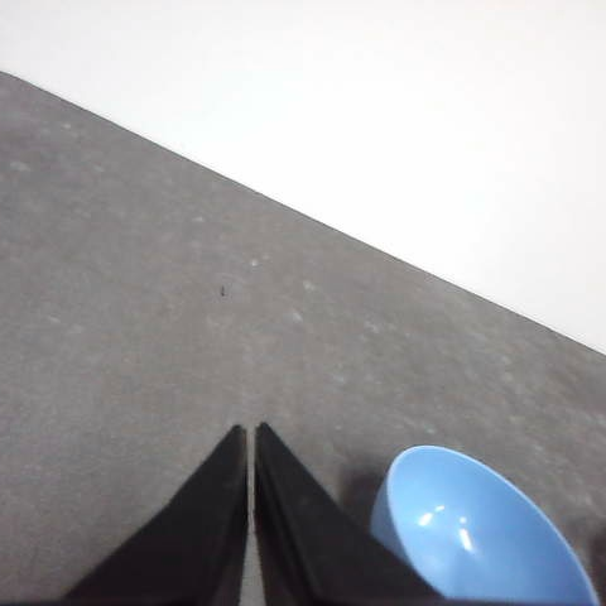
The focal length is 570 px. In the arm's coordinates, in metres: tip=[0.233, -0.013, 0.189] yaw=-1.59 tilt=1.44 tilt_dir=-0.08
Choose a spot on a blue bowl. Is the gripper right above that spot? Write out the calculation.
Blue bowl: at (476, 529)
Spot straight below the gripper: below the image
Offset right in the image ≈ 0.224 m
Offset up in the image ≈ 0.163 m
Image right, in the arm's axes = (cos(yaw), sin(yaw)) = (cos(-1.59), sin(-1.59)) = (-0.019, -1.000)
Image up, in the arm's axes = (-sin(yaw), cos(yaw)) = (1.000, -0.019)
Move = offset right · image right + offset up · image up = 0.224 · (-0.019, -1.000) + 0.163 · (1.000, -0.019) = (0.159, -0.227) m
Goal = tip + move = (0.233, -0.013) + (0.159, -0.227) = (0.392, -0.240) m
Length of the move = √(0.159² + (-0.227)²) = 0.277 m
Lined up (within 0.02 m)? 0.277 ≥ 0.02, so no
